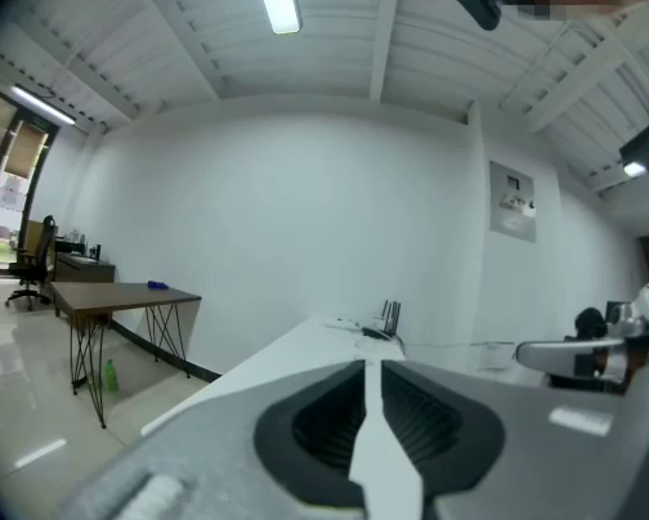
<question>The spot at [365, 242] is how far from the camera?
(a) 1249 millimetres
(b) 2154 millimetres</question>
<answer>(a)</answer>
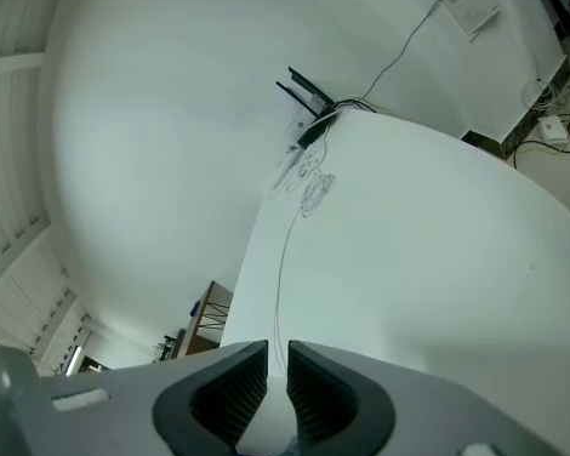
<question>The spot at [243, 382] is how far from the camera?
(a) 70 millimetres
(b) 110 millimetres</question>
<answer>(a)</answer>
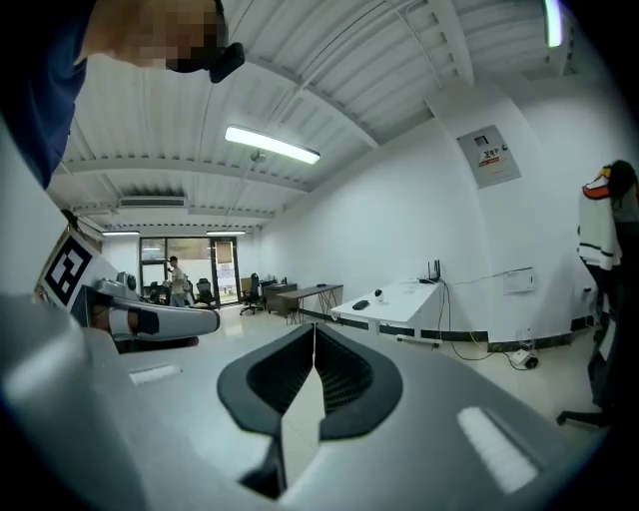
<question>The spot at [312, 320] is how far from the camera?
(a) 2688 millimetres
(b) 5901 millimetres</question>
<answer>(a)</answer>
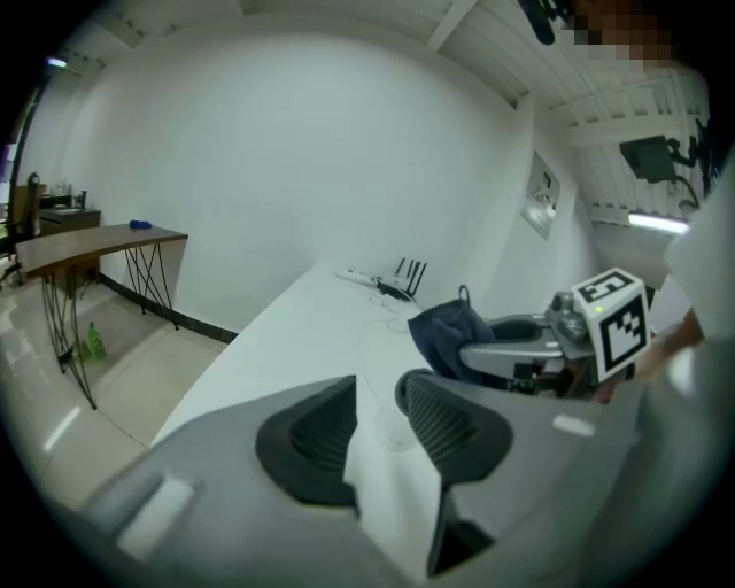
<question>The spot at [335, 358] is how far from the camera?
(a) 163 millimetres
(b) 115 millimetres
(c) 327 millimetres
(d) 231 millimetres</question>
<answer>(c)</answer>
